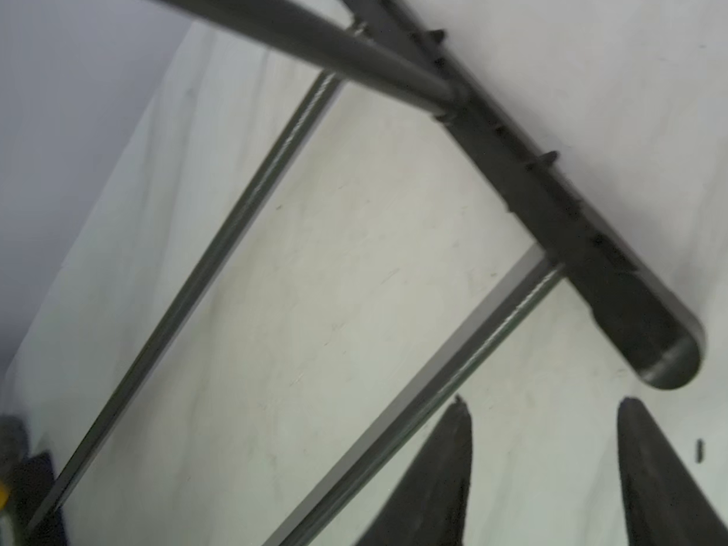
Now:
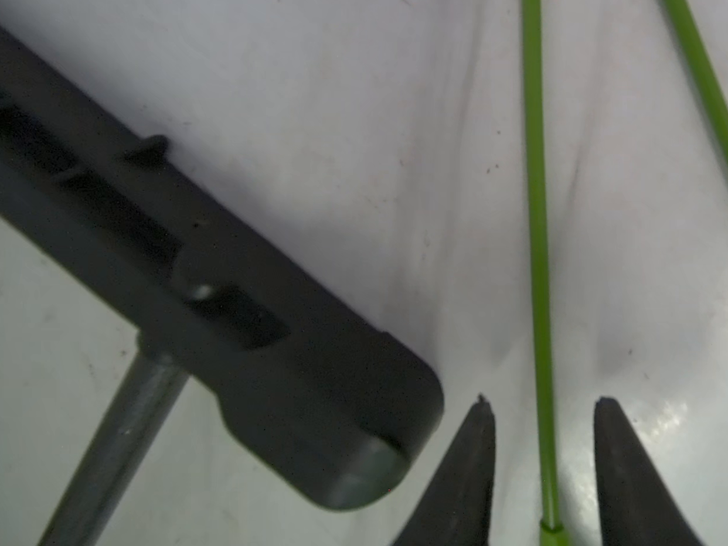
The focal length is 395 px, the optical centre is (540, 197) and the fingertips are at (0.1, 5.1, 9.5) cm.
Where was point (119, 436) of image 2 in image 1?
[513, 308]
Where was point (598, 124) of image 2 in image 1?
out of view
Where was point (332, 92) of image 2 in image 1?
[665, 138]
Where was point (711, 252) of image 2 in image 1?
out of view
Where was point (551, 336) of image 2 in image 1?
out of view
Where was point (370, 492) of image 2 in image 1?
[671, 381]
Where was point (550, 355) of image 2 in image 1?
out of view
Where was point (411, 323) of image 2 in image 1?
[691, 289]
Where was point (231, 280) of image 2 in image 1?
[602, 232]
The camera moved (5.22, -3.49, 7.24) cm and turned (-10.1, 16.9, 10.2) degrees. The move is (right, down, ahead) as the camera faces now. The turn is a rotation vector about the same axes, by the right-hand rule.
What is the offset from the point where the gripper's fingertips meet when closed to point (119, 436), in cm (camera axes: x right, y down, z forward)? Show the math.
Match in image 1: (513, 308)
Lens distortion: small
Corrected for the turn = (513, 308) rotated by (10.1, -16.9, -10.2) degrees = (408, 253)
Disparity in x = 408 − 119 = 289 px
Pixels from centre = 408 − 540 = -132 px
Depth = (focal length × move right − pixels from centre × move ahead) / disparity = (395 × 5.22 − (-132) × 7.24) / 289 = (2061.9 − (-955.68)) / 289 = 3017.58 / 289 = 10.4 cm
Right of the camera ≈ -11.1 cm
Down from the camera ≈ 5.9 cm
From the fingertips = (right, down, depth) − fingertips = (-11.1, 5.9, 10.4) − (0.1, 5.1, 9.5) = (-11.2, 0.8, 0.9) cm
Between the fingers? no
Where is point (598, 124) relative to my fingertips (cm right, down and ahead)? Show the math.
Match in image 1: out of view, so can't triangulate
Depth by eye ≈ 10.0 cm
Right of the camera ≈ 1.5 cm
Down from the camera ≈ -1.7 cm
From the fingertips = (right, down, depth) − fingertips = (1.5, -1.7, 10.0) − (0.1, 5.1, 9.5) = (1.4, -6.8, 0.5) cm
Between the fingers? no
